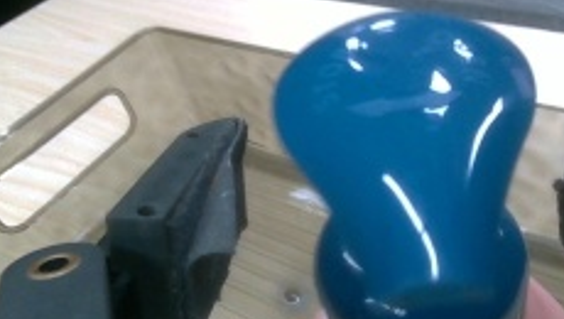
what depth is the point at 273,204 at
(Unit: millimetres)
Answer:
290
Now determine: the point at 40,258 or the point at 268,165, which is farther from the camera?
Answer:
point at 268,165
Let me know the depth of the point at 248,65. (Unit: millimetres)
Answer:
274
